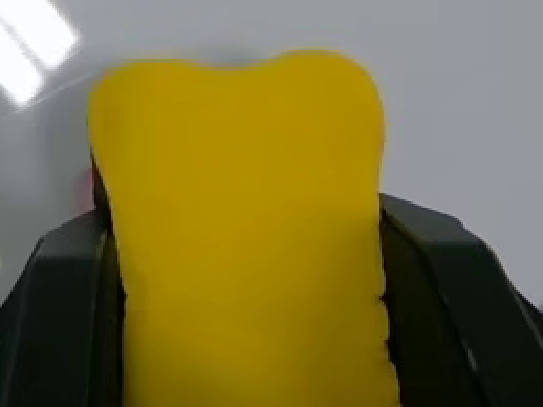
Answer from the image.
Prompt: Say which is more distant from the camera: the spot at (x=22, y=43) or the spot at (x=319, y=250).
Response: Between the spot at (x=22, y=43) and the spot at (x=319, y=250), the one lying at greater depth is the spot at (x=22, y=43).

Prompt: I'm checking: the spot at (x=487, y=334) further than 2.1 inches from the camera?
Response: Yes

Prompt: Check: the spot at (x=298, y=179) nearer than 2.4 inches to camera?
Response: No

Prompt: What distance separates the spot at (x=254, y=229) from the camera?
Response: The estimated depth of the spot at (x=254, y=229) from the camera is 3.5 inches.

